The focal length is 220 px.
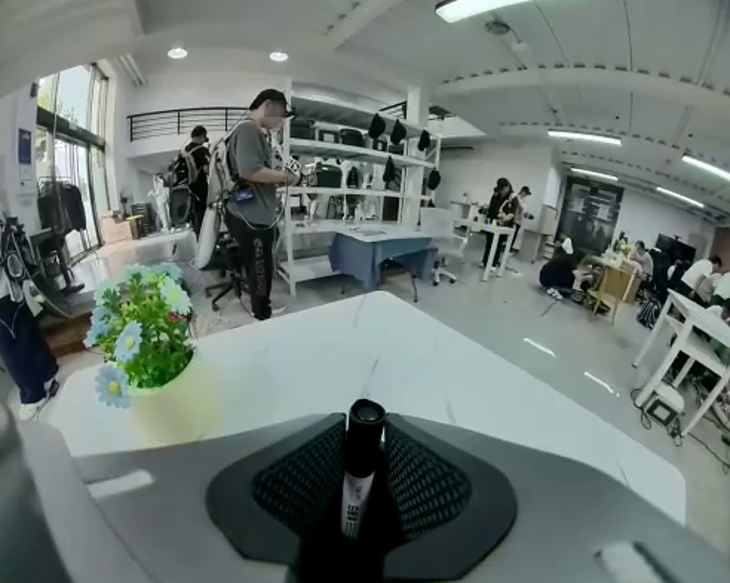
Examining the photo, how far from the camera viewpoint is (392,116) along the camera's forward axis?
2088 millimetres

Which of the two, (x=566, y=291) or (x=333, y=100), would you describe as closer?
(x=333, y=100)

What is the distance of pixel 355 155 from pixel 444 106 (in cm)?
242.6

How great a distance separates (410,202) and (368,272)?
6.557ft

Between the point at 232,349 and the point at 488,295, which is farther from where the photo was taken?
the point at 488,295

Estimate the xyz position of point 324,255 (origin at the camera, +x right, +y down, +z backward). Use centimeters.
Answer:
(-54.5, -48.1, -296.0)

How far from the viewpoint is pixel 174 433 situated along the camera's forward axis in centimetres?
16.6

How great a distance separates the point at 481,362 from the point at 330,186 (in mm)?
2199

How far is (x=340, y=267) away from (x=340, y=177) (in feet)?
3.097

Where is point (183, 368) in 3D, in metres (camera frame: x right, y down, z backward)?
(-0.184, 0.075, -0.182)

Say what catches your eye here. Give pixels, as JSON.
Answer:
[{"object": "upright pen", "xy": [362, 469]}]

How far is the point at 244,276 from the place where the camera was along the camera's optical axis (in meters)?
2.079

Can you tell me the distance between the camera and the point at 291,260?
212.1 centimetres

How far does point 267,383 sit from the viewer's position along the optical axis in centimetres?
27.6

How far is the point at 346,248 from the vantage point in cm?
188.5

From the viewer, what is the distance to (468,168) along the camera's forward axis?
17.166 feet

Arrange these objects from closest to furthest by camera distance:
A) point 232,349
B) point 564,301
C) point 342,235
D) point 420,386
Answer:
point 420,386 < point 232,349 < point 342,235 < point 564,301

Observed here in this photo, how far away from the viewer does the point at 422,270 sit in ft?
6.688
